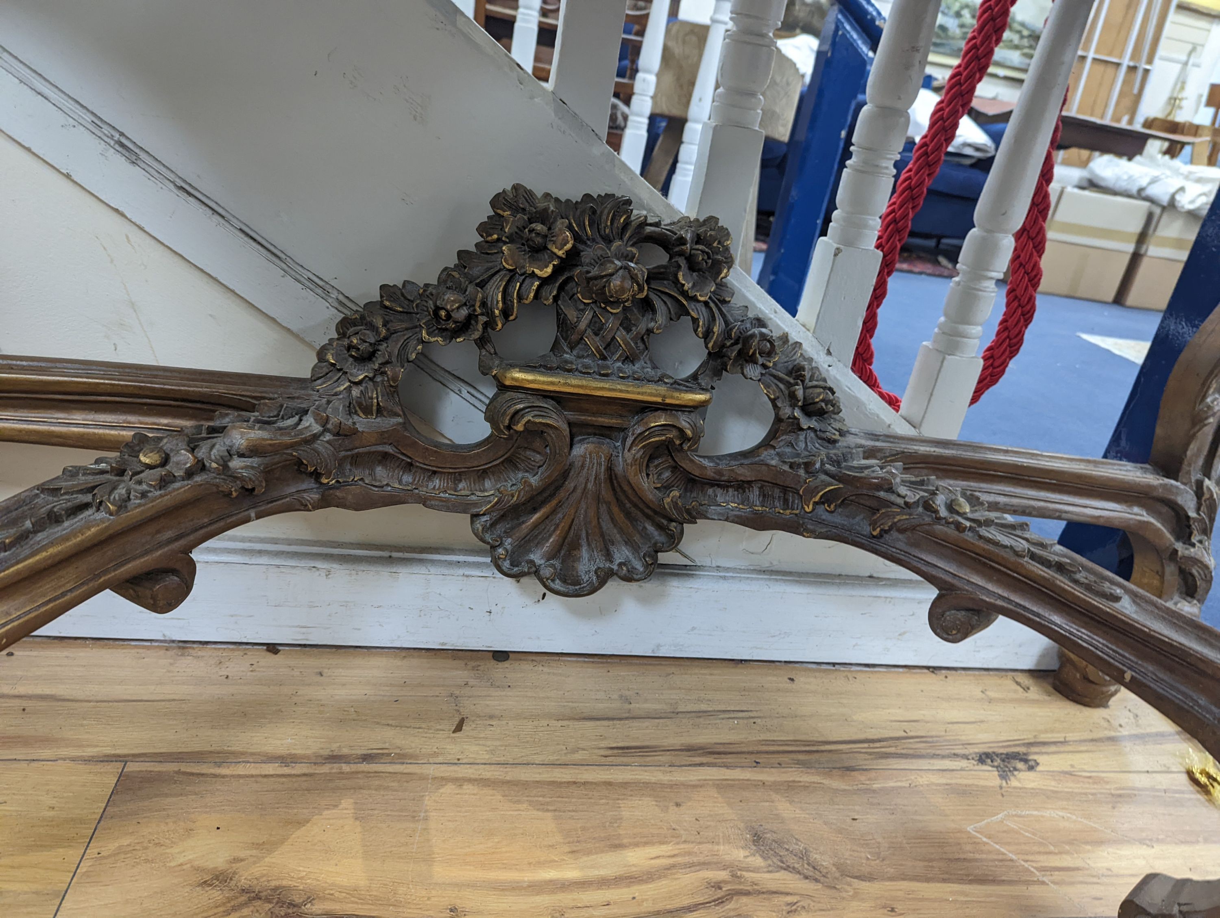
### I'd like to know the distance between the carved rose seen at (527, 232) and the white painted skirting board seen at (545, 621).
approx 390 mm

### Check whether the width of the carved rose seen at (527, 232) is under 50 mm. (Y/N)
N.

### Measured side to side, is the cardboard box seen at (1092, 243) larger than 200 mm? (Y/N)
Y.

### Estimate depth: the cardboard box seen at (1092, 243).
It's roughly 2932 mm from the lens.

